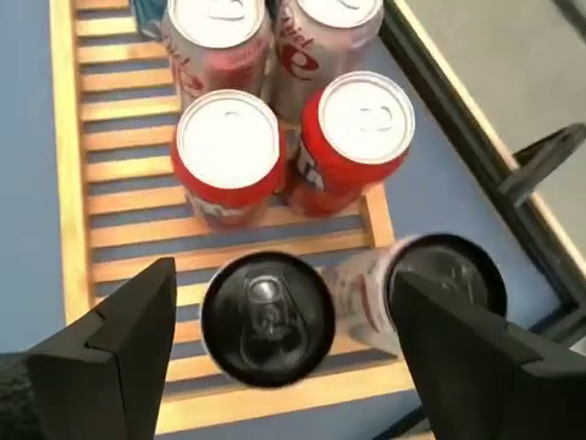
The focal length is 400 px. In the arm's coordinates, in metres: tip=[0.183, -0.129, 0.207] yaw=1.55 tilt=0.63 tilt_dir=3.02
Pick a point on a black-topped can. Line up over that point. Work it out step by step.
Black-topped can: pixel (265, 314)
Going straight down, the gripper lands at: (275, 303)
Gap right in the picture ≈ -0.005 m
Gap up in the picture ≈ -0.004 m
Picture right, in the arm's axes = (cos(yaw), sin(yaw)) = (cos(1.55), sin(1.55)) = (0.021, 1.000)
Picture up, in the arm's axes = (-sin(yaw), cos(yaw)) = (-1.000, 0.021)
Move = gap right × picture right + gap up × picture up = -0.005 × (0.021, 1.000) + (-0.004) × (-1.000, 0.021) = (0.004, -0.005) m
Goal = tip + move = (0.183, -0.129) + (0.004, -0.005) = (0.187, -0.134) m
Length of the move = √(0.004² + (-0.005)²) = 0.006 m
Lined up already (within 0.02 m)? 0.006 < 0.02, so yes
